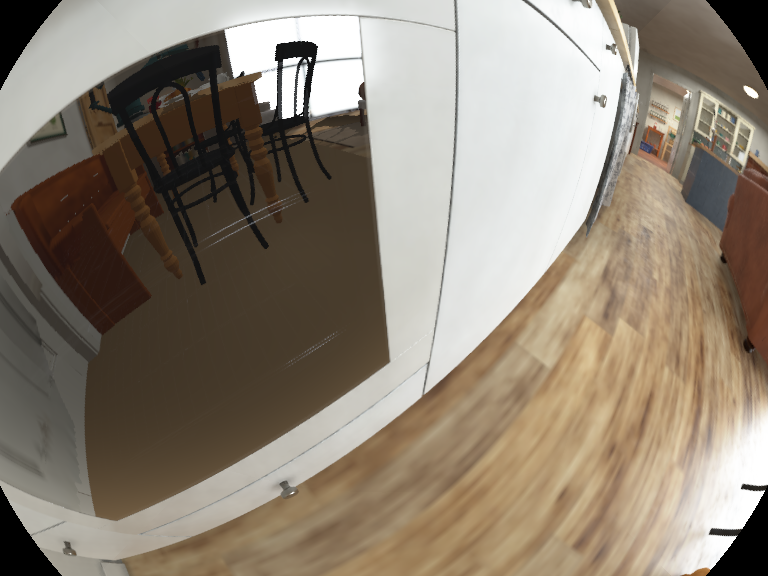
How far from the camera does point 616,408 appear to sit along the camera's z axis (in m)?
0.48

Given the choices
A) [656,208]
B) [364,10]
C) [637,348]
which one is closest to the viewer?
[364,10]

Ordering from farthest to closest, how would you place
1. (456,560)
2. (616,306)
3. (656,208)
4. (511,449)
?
1. (656,208)
2. (616,306)
3. (511,449)
4. (456,560)

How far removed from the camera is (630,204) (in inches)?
53.01

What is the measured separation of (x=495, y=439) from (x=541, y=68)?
0.68 meters

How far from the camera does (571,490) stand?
14.46 inches

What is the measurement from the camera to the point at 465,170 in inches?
7.16

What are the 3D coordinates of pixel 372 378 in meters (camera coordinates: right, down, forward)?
(-0.013, 0.099, 0.273)

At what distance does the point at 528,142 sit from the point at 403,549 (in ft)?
2.36

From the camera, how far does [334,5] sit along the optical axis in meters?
0.06

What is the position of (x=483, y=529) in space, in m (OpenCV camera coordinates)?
(0.212, 0.515, 0.355)

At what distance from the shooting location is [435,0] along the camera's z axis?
7.7 cm

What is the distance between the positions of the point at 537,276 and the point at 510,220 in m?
0.44

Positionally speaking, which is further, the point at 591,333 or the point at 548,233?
the point at 591,333

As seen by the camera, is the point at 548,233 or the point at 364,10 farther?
the point at 548,233

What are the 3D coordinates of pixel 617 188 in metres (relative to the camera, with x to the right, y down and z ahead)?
(2.107, -0.898, 1.554)

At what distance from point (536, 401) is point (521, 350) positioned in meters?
0.16

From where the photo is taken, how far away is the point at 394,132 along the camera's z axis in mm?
122

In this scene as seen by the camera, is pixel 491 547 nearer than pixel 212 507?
No

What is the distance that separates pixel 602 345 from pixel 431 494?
69.2cm

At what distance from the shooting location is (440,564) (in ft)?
1.01

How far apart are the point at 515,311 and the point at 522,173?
2.005 ft

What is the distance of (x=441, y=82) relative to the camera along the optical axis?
0.12 meters
